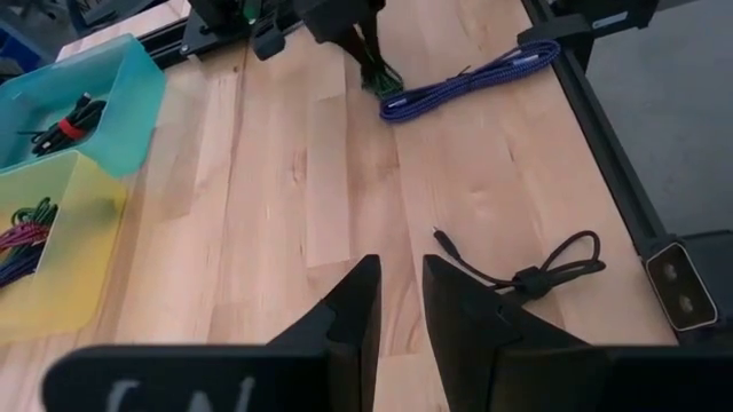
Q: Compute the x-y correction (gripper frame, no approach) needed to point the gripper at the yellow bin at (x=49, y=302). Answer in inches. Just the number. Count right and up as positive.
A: [-11.8, -5.4]
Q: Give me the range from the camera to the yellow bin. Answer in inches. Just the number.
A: 13.1
